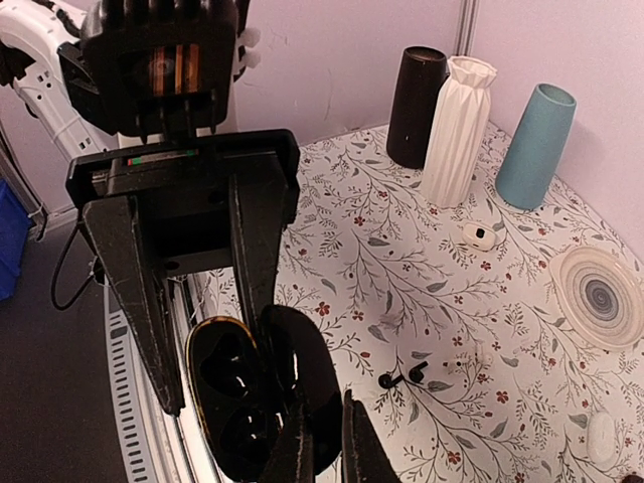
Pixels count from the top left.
| white ribbed vase pixel | (458, 131) |
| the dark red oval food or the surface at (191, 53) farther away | not found |
| teal vase pixel | (535, 146) |
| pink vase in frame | no |
| nearer the camera, the surface at (365, 449) or the round ringed coaster | the surface at (365, 449) |
| the surface at (311, 328) depth | 9.7 centimeters |
